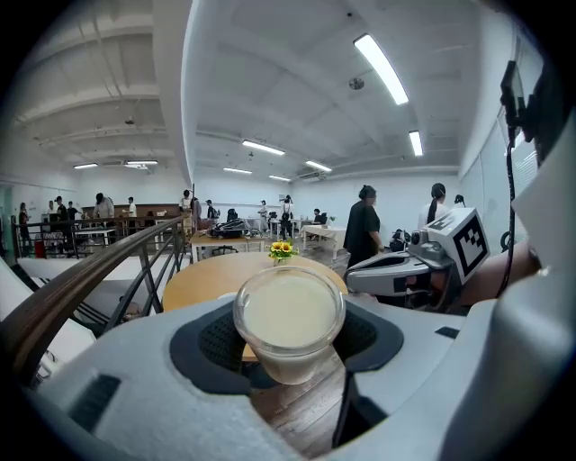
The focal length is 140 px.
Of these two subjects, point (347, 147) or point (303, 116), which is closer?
point (303, 116)

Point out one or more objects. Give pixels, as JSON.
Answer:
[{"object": "cup", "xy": [289, 320]}]

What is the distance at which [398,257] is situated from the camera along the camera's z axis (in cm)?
17.0

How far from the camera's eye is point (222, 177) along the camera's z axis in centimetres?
595.7

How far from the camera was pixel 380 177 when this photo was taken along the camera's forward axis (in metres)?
4.490

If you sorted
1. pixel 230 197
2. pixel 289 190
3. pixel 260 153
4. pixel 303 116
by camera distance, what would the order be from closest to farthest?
pixel 303 116, pixel 260 153, pixel 230 197, pixel 289 190

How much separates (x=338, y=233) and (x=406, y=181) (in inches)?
137.57

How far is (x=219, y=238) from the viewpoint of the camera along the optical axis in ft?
5.677

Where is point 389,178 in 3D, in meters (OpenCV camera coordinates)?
(3.747, -1.893, 4.236)

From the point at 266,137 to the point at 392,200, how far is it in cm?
491.5

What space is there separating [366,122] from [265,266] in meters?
4.393

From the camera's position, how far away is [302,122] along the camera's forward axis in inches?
126.19

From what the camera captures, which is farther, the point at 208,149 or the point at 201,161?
the point at 201,161

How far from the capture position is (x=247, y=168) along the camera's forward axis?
6.135 m

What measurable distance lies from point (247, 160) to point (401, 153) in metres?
5.996

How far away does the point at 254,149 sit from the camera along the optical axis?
4.626 meters

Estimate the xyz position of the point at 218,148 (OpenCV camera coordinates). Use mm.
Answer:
(-2595, -2992, 4242)

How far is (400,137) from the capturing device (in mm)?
3124
